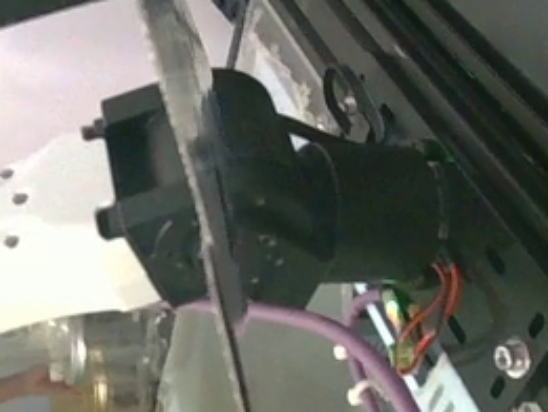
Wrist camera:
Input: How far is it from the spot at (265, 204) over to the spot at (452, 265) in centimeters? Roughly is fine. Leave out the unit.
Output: 10
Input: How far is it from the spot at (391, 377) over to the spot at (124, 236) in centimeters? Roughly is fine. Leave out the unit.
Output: 11
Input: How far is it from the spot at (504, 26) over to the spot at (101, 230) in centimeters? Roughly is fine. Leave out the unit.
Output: 19
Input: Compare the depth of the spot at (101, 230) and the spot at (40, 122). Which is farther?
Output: spot at (40, 122)
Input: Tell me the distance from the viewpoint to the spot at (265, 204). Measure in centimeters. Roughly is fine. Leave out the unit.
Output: 31
